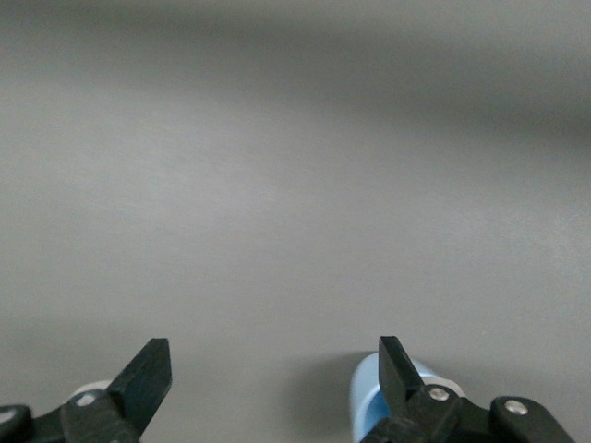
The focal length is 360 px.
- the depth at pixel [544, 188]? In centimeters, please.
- 36.5cm.
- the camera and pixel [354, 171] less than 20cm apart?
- Nope.
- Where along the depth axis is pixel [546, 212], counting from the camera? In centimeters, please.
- 36.2cm.
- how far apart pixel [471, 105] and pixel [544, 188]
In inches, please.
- 4.5in.
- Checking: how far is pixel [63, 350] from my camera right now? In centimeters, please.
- 35.9cm.
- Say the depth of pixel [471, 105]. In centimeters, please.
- 37.8cm.
